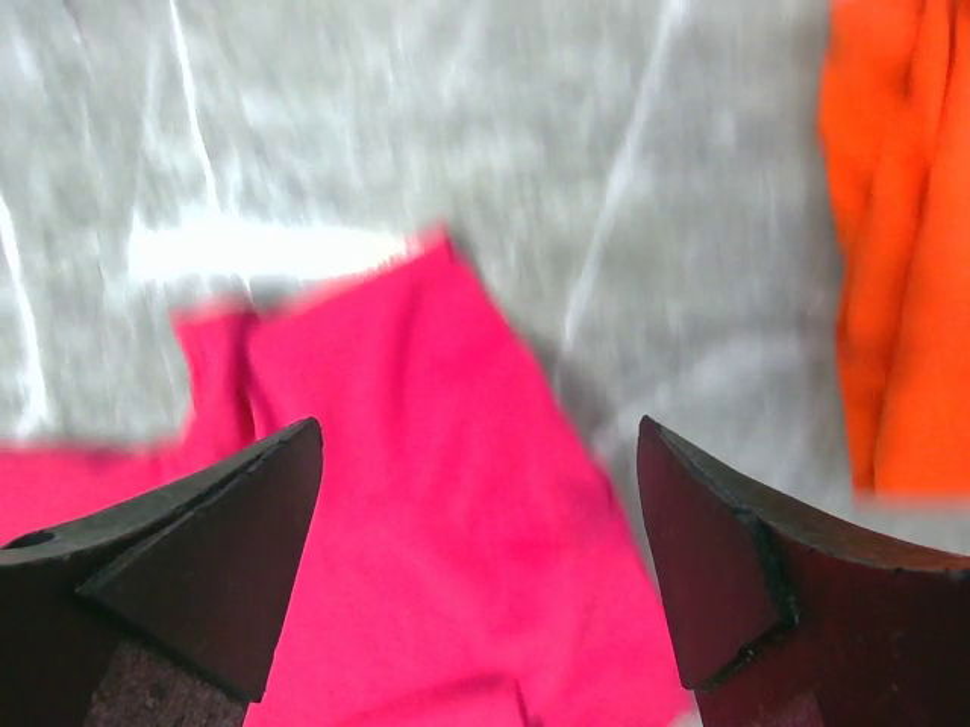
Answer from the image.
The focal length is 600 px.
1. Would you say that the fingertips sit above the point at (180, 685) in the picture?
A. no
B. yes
B
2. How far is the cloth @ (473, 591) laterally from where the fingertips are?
6 millimetres to the left
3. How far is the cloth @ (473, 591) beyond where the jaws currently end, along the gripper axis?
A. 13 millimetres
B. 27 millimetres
A
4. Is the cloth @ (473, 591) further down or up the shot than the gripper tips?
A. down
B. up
A
